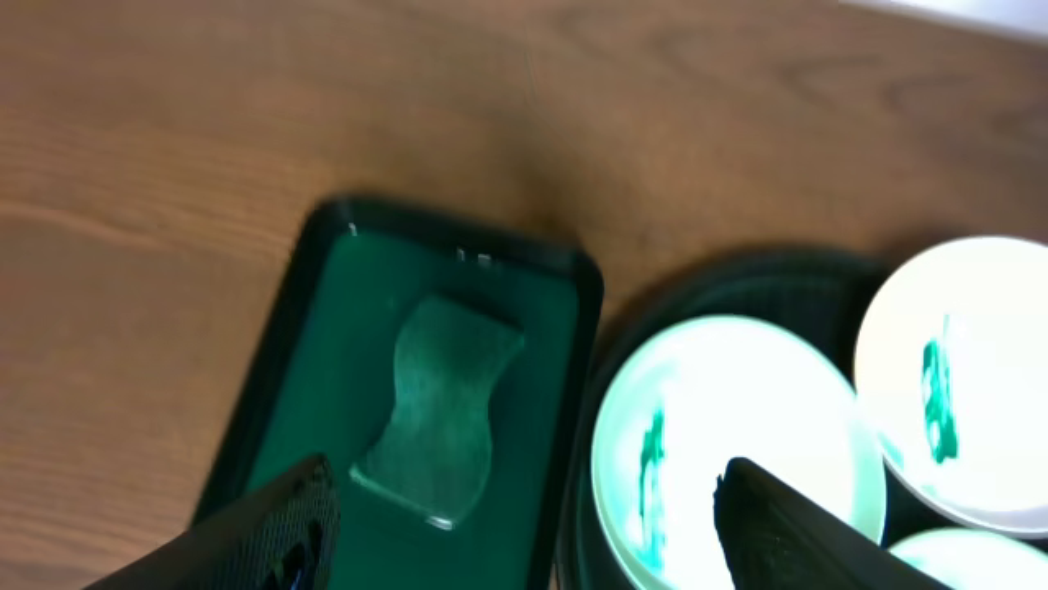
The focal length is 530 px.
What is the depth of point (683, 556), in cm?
31.8
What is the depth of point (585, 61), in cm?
42.2
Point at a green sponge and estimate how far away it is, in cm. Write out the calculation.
Location: (439, 412)
Opposite edges: (406, 508), (476, 314)
Size in pixels = sqrt((476 - 406)^2 + (508 - 314)^2) = 206 px
Actual size: about 11.5 cm
Depth = focal length * actual size / size in pixels = 530 * 11.5 / 206 = 29.6 cm
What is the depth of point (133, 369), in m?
0.32
